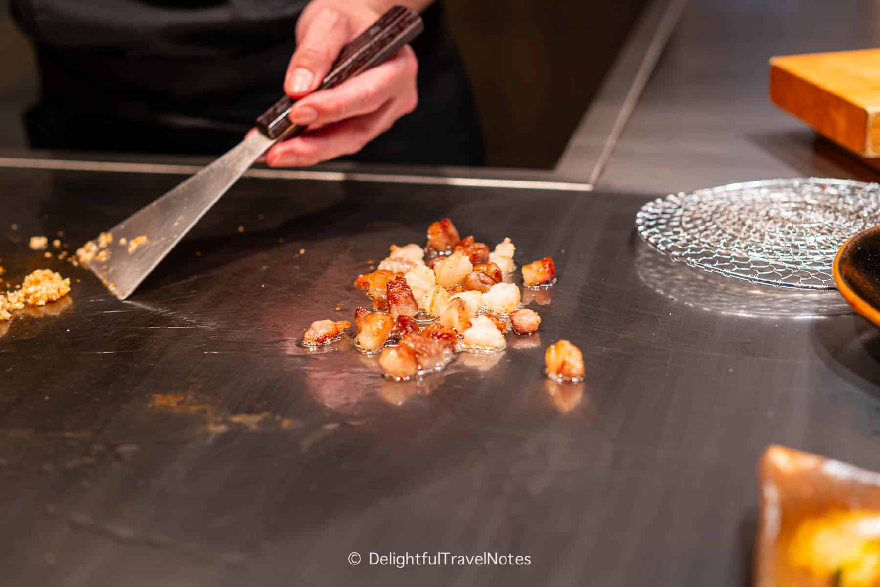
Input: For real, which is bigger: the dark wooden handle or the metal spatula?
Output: The metal spatula
